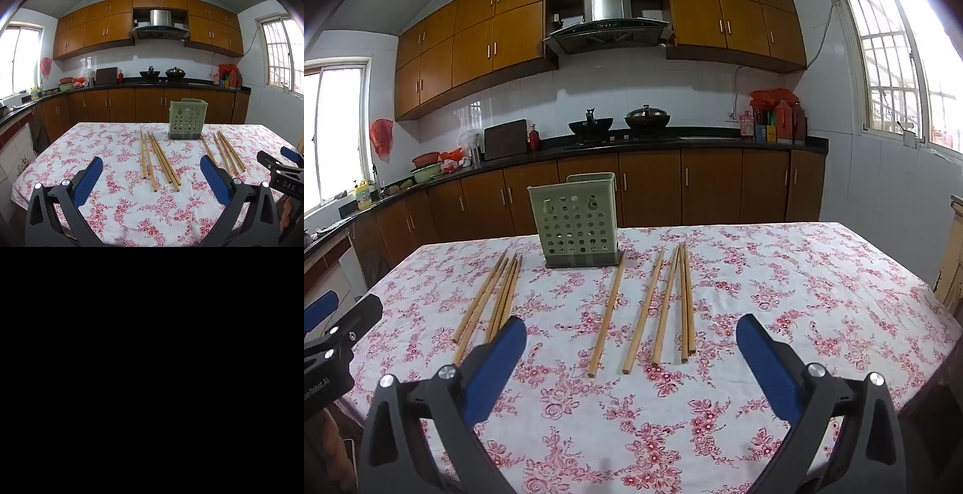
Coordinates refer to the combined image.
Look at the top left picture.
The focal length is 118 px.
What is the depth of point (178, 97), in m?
1.54
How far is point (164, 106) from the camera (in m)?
1.59
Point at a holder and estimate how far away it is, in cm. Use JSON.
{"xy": [187, 121], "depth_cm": 40.7}
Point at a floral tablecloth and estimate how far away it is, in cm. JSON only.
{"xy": [114, 148], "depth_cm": 37.5}
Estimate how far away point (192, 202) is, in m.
0.19
